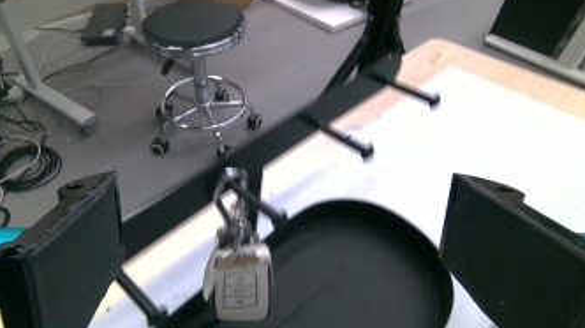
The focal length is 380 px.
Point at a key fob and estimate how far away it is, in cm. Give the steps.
Position in the image: (242, 267)
Endpoints: (214, 282), (272, 282)
Size in the image = 272 - 214 = 58 px
Real size ≈ 3.6 cm
Depth = focal length · real size / size in the image = 380 · 3.6 / 58 = 23.6 cm
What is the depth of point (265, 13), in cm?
221.0
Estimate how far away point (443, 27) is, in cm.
204.8
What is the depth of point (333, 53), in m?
1.881
